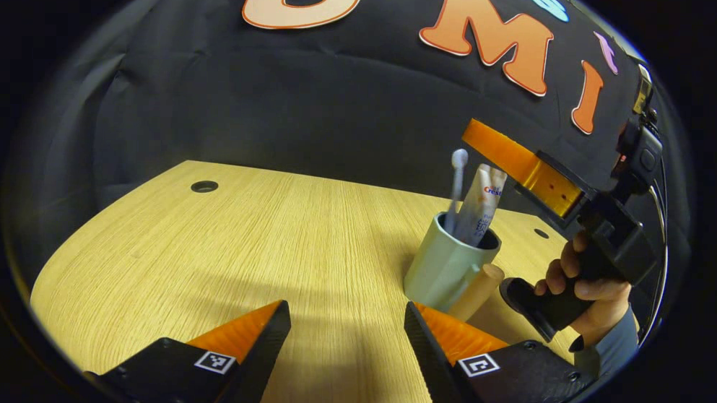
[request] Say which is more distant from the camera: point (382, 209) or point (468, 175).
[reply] Point (468, 175)
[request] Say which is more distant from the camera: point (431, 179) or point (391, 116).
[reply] Point (431, 179)
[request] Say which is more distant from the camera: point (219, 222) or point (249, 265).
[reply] Point (219, 222)
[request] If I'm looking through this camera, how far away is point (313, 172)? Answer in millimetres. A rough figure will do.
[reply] About 538 mm
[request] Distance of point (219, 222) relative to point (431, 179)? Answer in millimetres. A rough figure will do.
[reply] About 473 mm
